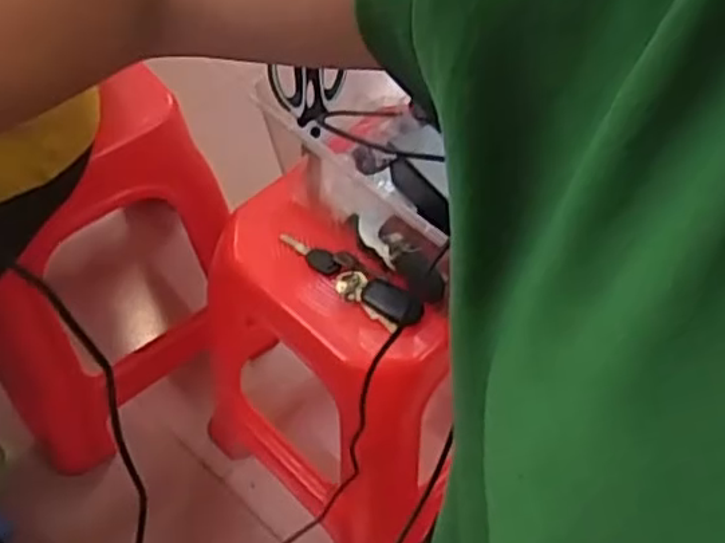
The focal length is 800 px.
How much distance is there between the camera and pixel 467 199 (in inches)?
11.67

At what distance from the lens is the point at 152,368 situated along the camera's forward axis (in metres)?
1.082

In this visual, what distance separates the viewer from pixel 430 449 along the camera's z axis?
1.032 metres

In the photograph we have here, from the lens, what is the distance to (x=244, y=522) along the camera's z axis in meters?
1.085

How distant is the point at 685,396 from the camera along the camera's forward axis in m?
0.235

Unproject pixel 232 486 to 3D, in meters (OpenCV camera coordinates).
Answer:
(-0.183, 0.302, 1.113)

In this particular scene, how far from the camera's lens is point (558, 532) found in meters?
0.280

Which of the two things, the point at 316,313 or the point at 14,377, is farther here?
the point at 14,377

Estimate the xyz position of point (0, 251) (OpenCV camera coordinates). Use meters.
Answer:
(-0.340, -0.019, 0.743)

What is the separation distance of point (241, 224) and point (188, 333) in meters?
0.324

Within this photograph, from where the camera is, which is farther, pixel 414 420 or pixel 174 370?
pixel 174 370

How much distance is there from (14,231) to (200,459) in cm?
49.6

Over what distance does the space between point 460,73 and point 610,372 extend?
0.107m

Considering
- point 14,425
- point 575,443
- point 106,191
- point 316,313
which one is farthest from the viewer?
point 14,425

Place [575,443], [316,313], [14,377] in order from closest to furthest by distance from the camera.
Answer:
1. [575,443]
2. [316,313]
3. [14,377]

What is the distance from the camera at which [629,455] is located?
25.0 centimetres

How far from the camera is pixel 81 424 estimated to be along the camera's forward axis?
110.2 cm

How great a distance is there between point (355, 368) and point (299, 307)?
8.1cm

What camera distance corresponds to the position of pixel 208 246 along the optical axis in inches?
39.84

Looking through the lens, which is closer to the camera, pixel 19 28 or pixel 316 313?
pixel 19 28

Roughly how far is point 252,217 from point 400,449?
0.287 meters

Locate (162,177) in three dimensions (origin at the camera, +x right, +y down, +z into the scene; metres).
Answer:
(-0.233, -0.109, 0.924)

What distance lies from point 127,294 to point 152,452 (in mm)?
408
